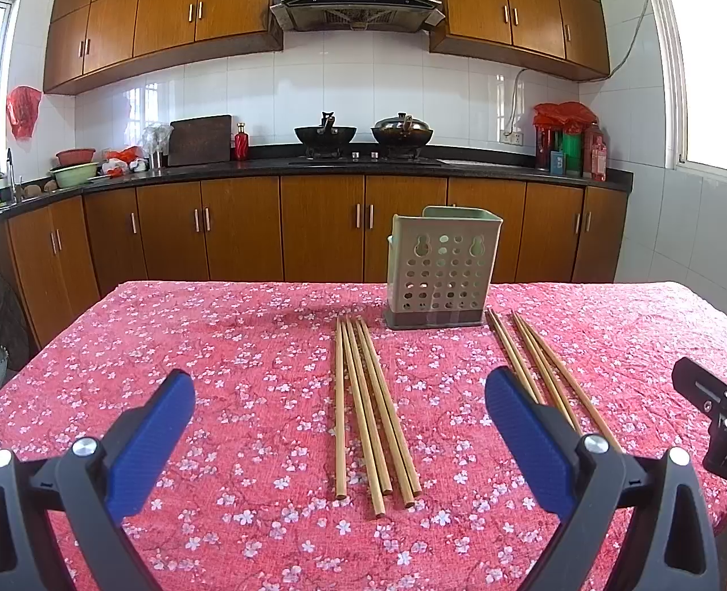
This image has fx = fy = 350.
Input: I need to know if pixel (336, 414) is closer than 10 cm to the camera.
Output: No
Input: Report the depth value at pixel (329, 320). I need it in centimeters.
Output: 43.6 cm
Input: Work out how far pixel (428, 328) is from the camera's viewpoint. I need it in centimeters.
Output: 42.5 cm
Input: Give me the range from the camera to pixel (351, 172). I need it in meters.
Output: 1.409 m
